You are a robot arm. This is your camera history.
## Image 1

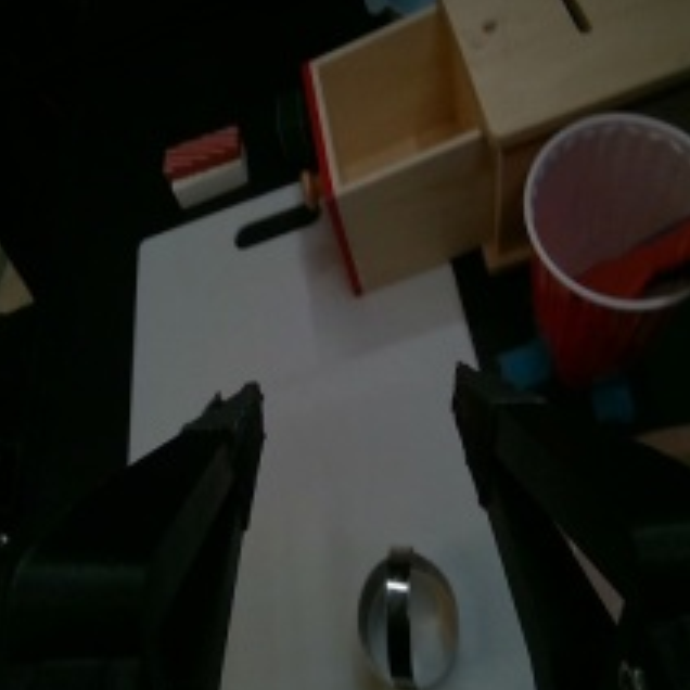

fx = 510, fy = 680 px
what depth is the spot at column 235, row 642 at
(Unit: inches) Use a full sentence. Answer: From the lens, the spot at column 235, row 642 is about 13.0 in away.
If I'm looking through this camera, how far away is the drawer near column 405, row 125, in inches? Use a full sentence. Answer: The camera sees the drawer near column 405, row 125 at a depth of 18.0 in.
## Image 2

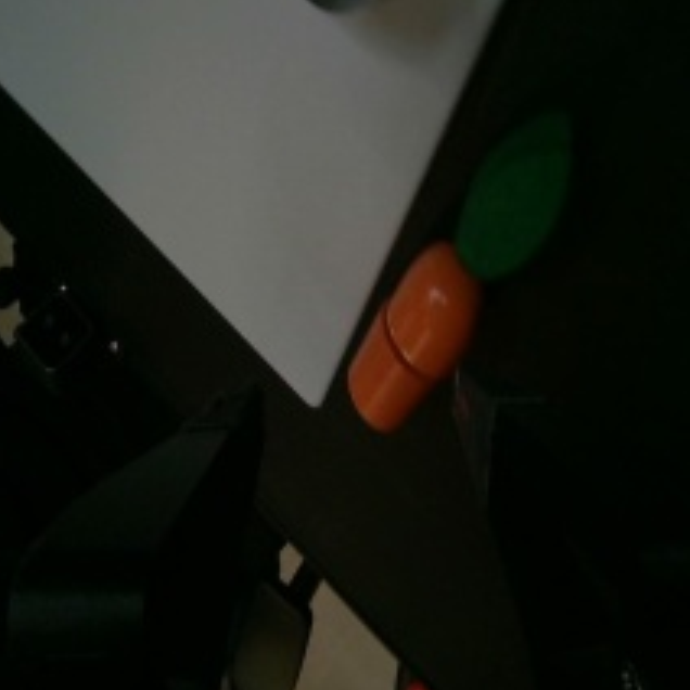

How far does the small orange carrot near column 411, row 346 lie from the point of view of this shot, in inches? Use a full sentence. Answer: Along the camera's viewing axis, the small orange carrot near column 411, row 346 is 9.5 in out.
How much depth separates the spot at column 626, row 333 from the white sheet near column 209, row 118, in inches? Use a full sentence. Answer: Behind the spot at column 626, row 333, at a greater camera distance, sits the white sheet near column 209, row 118, by 2.4 in.
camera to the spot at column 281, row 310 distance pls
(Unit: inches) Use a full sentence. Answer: In camera coordinates, the spot at column 281, row 310 has a depth of 11.6 in.
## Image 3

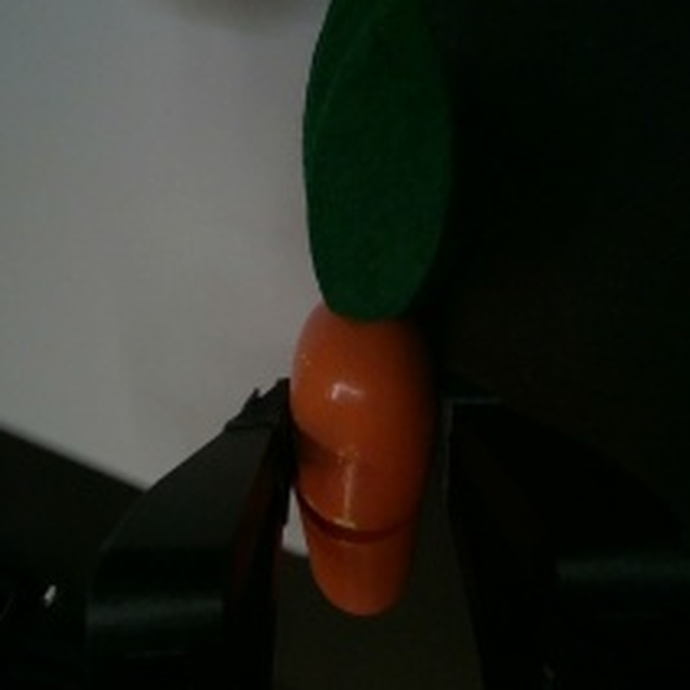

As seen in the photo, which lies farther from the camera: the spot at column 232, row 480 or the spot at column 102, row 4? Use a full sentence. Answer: When the spot at column 232, row 480 and the spot at column 102, row 4 are compared by camera distance, the farther is the spot at column 102, row 4.
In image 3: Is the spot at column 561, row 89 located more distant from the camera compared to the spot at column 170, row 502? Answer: yes
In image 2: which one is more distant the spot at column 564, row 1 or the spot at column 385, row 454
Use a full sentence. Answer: Between the spot at column 564, row 1 and the spot at column 385, row 454, the greater distance from the camera belongs to the spot at column 385, row 454.
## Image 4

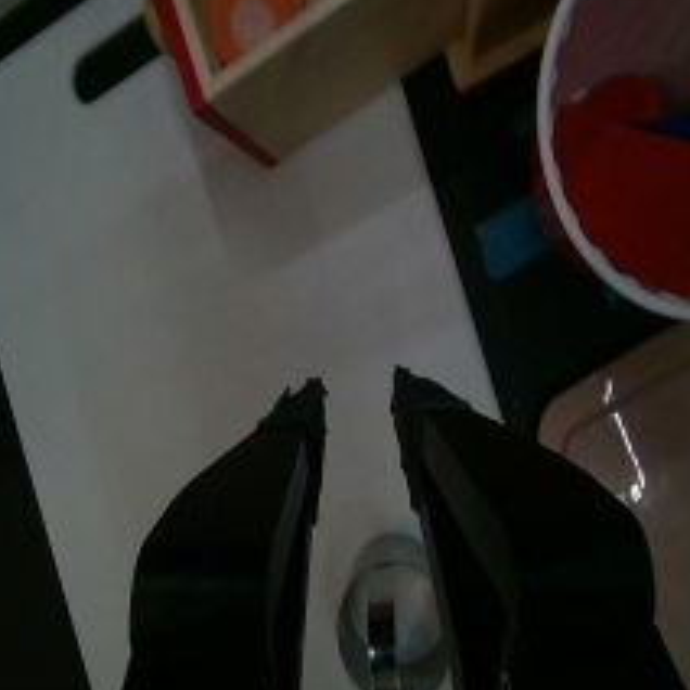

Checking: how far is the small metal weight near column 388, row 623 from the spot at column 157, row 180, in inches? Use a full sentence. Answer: The direct distance between the small metal weight near column 388, row 623 and the spot at column 157, row 180 works out to 8.6 in.
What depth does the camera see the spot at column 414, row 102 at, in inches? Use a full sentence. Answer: The spot at column 414, row 102 appears at a camera distance of 10.7 in.
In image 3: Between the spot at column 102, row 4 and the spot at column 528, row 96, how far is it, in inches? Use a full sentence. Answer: Between the spot at column 528, row 96 and the spot at column 102, row 4, the distance is 4.5 in.
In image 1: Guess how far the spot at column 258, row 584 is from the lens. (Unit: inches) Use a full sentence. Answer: The spot at column 258, row 584 lies at roughly 13.5 in from the camera.
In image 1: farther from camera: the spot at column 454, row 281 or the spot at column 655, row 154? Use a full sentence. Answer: Given the spot at column 454, row 281 and the spot at column 655, row 154, the farther one from the lens is the spot at column 454, row 281.
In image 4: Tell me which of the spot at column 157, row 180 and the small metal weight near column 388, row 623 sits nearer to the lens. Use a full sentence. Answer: In the depth comparison of the spot at column 157, row 180 and the small metal weight near column 388, row 623, the closer one is the small metal weight near column 388, row 623.
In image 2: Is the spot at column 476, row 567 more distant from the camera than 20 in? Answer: no
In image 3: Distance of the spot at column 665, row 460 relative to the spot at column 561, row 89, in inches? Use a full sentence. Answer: In the real scene, the spot at column 561, row 89 and the spot at column 665, row 460 are separated by 3.3 in, point to point.
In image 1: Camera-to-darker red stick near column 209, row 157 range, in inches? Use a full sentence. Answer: The darker red stick near column 209, row 157 sits 19.0 in from the camera.
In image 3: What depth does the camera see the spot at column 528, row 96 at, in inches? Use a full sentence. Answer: Relative to the camera, the spot at column 528, row 96 sits at a depth of 4.6 in.
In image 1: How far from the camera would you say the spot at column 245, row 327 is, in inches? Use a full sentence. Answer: The z-distance from the camera to the spot at column 245, row 327 is 17.2 in.
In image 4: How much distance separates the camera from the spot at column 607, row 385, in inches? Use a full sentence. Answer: The spot at column 607, row 385 has a depth from the camera of 10.1 in.
